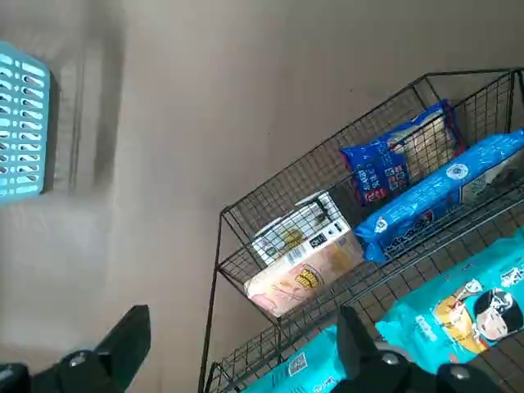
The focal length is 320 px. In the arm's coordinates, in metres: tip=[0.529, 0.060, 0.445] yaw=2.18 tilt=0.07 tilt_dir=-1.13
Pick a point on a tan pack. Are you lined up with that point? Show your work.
Tan pack: at (302, 263)
Where the gripper would land: (275, 202)
Gap right in the picture ≈ 0.040 m
Gap up in the picture ≈ -0.051 m
Picture right, in the arm's axes = (cos(yaw), sin(yaw)) = (cos(2.18), sin(2.18)) = (-0.572, 0.820)
Picture up, in the arm's axes = (-sin(yaw), cos(yaw)) = (-0.820, -0.572)
Move = gap right × picture right + gap up × picture up = 0.040 × (-0.572, 0.820) + (-0.051) × (-0.820, -0.572) = (0.019, 0.062) m
New position = tip + move = (0.529, 0.060) + (0.019, 0.062) = (0.548, 0.122) m
Distance to move = √(0.019² + 0.062²) = 0.065 m
Lined up (within 0.02 m)? 0.065 ≥ 0.02, so no
